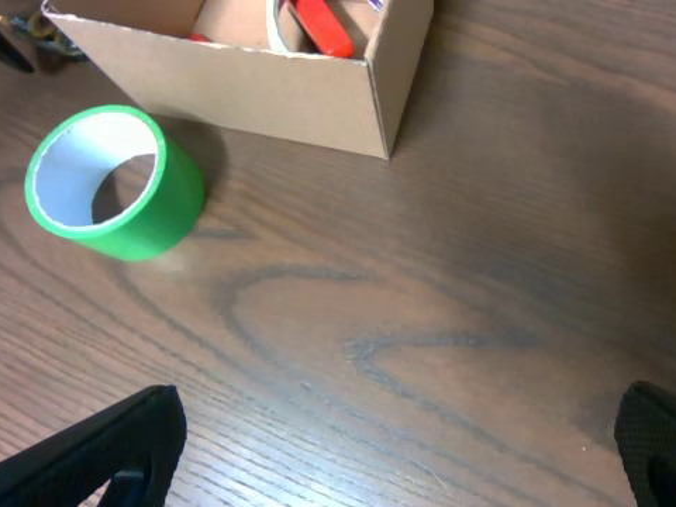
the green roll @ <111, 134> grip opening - 10.0 cm
